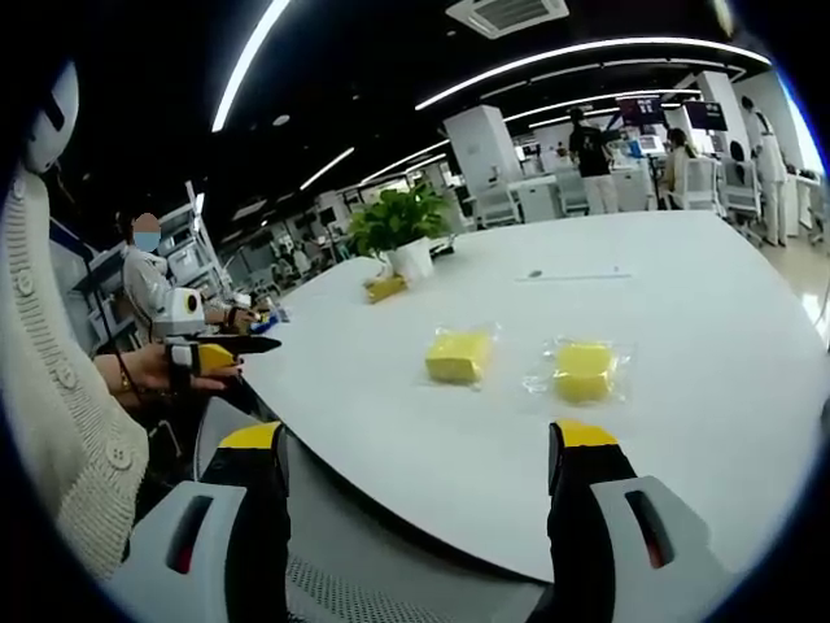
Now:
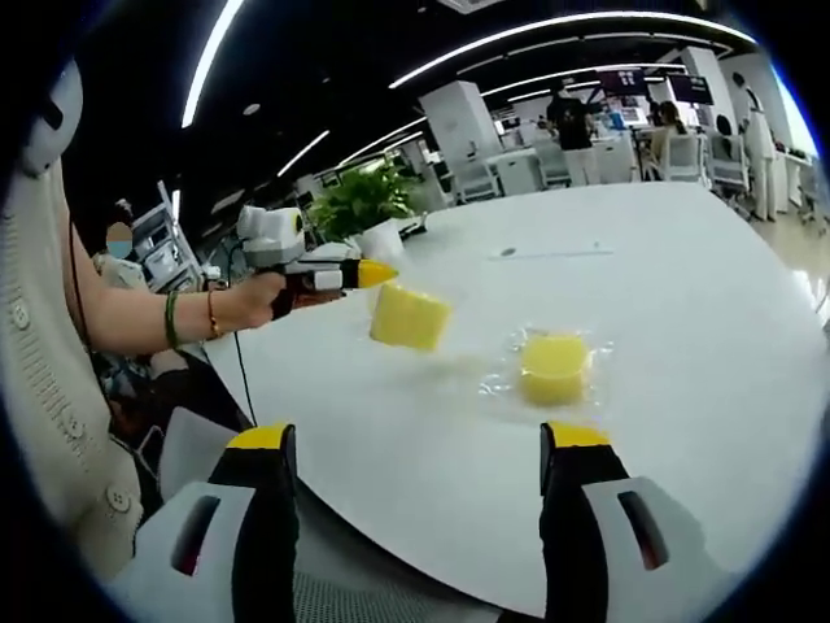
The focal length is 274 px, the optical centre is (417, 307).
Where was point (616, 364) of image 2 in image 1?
[635, 369]
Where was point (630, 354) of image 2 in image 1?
[647, 361]
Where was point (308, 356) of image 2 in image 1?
[341, 361]
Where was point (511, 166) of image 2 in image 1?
[532, 193]
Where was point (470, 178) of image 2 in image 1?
[491, 203]
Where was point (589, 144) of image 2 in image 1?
[607, 172]
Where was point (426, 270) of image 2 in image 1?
[456, 288]
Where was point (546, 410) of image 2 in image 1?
[577, 407]
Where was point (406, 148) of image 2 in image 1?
[428, 170]
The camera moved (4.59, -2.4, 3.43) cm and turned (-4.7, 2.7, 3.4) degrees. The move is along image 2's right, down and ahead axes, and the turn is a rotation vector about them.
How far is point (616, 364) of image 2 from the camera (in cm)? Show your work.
In image 1: (635, 369)
Lens distortion: too large to triangulate
Depth ≈ 25.2 cm
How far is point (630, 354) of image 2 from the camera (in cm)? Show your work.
In image 1: (647, 361)
Lens distortion: too large to triangulate
Depth ≈ 25.0 cm
